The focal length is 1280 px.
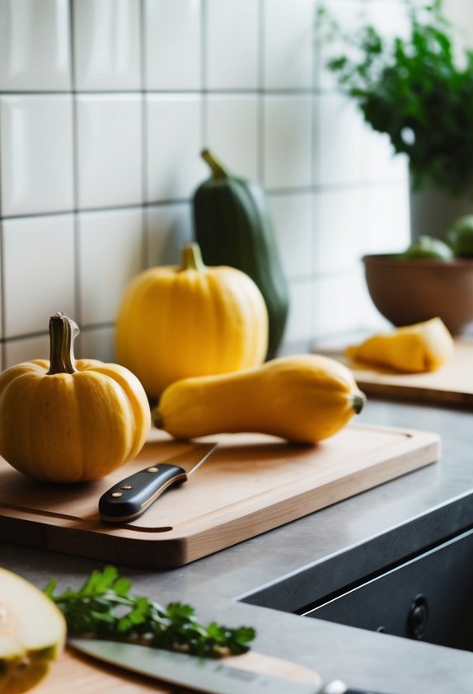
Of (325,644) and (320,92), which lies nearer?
(325,644)

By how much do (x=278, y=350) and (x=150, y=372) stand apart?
0.38 metres

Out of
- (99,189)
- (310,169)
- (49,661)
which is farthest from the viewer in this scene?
(310,169)

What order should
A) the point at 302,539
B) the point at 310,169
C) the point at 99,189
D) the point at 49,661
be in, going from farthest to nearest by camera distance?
the point at 310,169 > the point at 99,189 > the point at 302,539 > the point at 49,661

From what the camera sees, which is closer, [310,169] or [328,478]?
[328,478]

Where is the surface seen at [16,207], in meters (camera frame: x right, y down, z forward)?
(-0.25, -0.16, 1.46)

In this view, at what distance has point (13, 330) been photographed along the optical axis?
1.48 meters

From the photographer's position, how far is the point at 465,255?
1860 mm

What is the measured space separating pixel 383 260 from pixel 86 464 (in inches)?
33.0

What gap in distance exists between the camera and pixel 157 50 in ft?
5.39

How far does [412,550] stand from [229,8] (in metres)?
0.92

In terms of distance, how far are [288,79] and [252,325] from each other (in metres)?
0.56

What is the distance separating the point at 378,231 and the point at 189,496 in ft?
3.79

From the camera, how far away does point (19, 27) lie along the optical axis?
1435 millimetres

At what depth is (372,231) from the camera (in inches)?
85.3

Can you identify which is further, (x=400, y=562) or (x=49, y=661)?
(x=400, y=562)

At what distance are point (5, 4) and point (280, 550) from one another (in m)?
0.72

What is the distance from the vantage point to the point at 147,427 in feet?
3.74

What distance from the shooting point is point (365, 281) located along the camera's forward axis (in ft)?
6.22

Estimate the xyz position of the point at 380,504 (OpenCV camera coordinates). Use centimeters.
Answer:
(13, 14, 118)

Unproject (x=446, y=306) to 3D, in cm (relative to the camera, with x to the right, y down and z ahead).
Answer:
(30, -6, 185)

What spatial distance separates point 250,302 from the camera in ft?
4.93

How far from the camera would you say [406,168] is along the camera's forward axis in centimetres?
217
